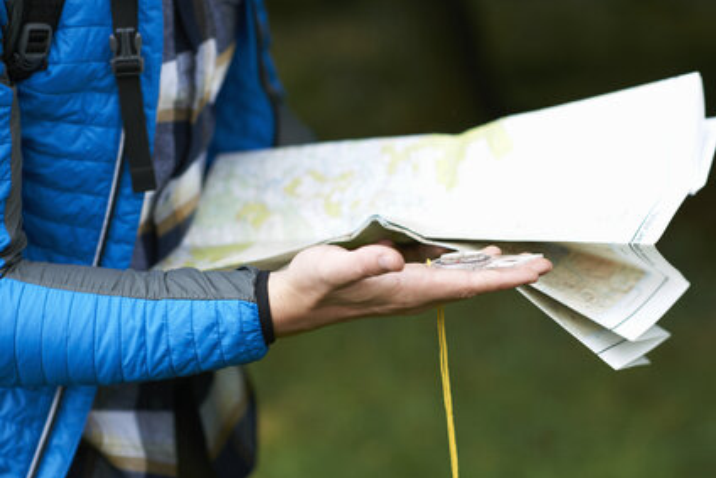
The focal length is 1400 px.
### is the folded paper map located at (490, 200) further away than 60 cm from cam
yes

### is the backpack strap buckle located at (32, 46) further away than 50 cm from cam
yes

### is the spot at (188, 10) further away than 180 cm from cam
no

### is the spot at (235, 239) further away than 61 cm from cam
yes

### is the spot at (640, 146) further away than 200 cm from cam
no

